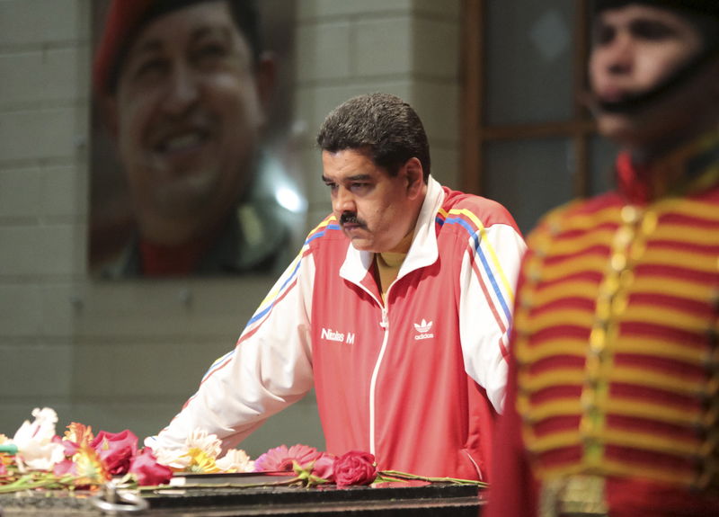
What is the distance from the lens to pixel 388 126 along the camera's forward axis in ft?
16.9

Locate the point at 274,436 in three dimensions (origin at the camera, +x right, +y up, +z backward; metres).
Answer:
(-0.35, -0.73, -9.87)

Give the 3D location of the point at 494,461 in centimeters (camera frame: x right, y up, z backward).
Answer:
(15, -23, -276)

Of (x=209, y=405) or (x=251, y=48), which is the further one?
(x=251, y=48)

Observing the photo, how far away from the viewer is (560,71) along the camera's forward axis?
9.55m

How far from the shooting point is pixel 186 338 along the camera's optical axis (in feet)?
34.0

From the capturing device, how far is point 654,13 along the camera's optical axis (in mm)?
2443

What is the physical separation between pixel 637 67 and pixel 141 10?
8100 mm

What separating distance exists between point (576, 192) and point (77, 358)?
256 cm

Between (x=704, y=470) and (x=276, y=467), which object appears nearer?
(x=704, y=470)

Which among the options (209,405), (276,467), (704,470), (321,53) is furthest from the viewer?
(321,53)

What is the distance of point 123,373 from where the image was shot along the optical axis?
10.6 meters

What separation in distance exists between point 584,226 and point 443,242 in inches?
99.1

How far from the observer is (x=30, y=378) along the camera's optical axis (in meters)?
10.9

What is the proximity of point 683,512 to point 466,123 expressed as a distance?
24.5 feet

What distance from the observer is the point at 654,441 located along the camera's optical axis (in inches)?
93.7

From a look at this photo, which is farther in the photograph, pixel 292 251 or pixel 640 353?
pixel 292 251

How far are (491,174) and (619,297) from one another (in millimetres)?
7331

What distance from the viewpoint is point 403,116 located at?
5.25 metres

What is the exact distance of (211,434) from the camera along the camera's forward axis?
5.02 meters

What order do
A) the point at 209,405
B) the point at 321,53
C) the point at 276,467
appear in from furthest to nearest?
1. the point at 321,53
2. the point at 209,405
3. the point at 276,467

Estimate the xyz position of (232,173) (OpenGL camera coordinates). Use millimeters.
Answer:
(-538, 358, -10250)

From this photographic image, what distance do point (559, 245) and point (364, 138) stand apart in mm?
2427
